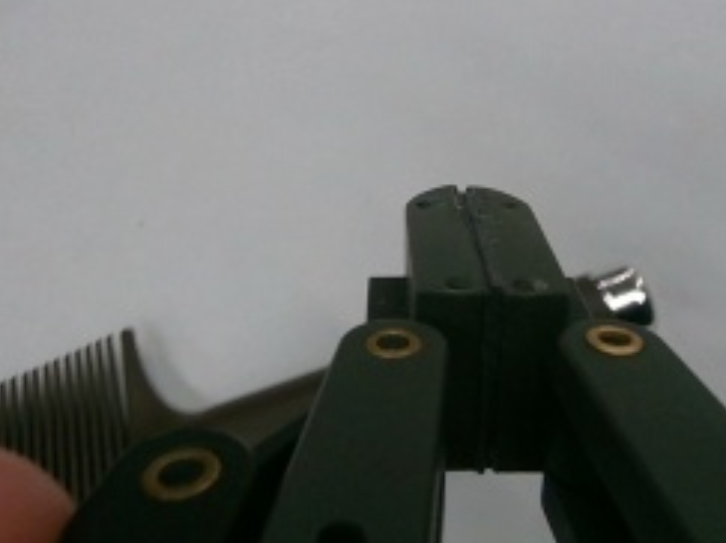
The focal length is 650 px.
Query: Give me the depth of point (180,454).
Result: About 0.064 meters from the camera.
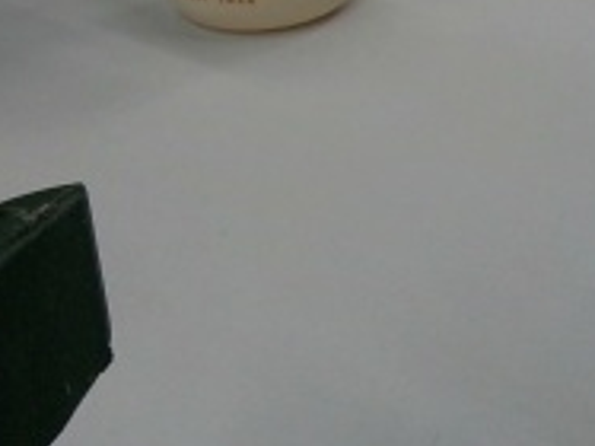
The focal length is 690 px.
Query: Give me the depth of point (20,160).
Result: About 0.280 meters from the camera.
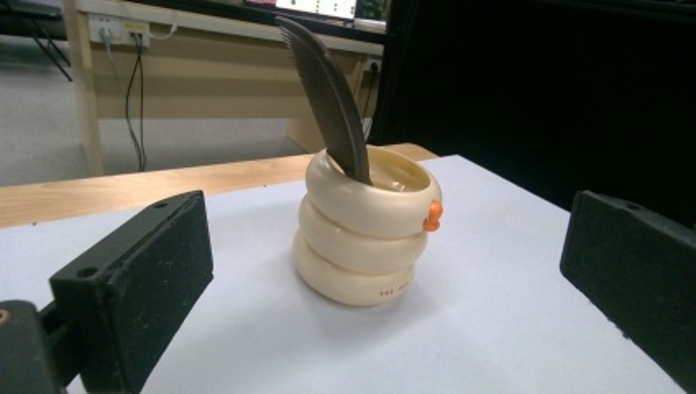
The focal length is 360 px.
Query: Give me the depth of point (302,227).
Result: About 0.267 meters from the camera.
